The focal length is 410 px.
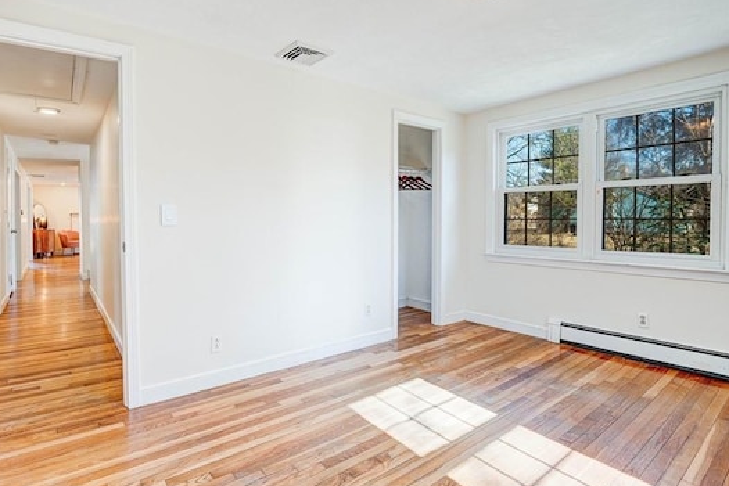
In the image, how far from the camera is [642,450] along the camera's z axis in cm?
219

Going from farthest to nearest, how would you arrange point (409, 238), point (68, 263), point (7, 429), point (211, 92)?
point (68, 263), point (409, 238), point (211, 92), point (7, 429)

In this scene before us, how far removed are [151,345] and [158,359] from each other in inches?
4.0

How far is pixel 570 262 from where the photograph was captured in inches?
155

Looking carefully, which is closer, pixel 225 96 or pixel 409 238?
pixel 225 96

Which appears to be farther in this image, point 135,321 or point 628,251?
point 628,251

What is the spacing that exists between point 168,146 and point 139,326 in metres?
1.14

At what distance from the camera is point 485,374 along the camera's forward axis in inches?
124

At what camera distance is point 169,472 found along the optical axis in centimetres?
182

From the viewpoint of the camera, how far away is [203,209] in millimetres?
2691

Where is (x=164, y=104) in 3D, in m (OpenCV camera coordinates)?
(-1.26, -0.87, 2.50)

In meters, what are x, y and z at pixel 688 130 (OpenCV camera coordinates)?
(2.45, -0.85, 3.34)

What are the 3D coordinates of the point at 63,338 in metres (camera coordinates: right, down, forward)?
(-2.90, 0.92, 3.73)

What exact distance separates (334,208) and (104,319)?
3.06m

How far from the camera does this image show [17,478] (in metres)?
1.71

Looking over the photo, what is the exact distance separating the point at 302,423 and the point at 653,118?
3538 millimetres

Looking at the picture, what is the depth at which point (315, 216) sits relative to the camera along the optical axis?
3.35 meters

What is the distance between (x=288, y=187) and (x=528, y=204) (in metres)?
2.52

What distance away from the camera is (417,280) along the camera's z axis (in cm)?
539

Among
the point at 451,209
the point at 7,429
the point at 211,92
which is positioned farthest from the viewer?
the point at 451,209

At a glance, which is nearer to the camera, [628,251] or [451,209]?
[628,251]

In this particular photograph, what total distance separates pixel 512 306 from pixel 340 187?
7.29ft

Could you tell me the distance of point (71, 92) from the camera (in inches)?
135
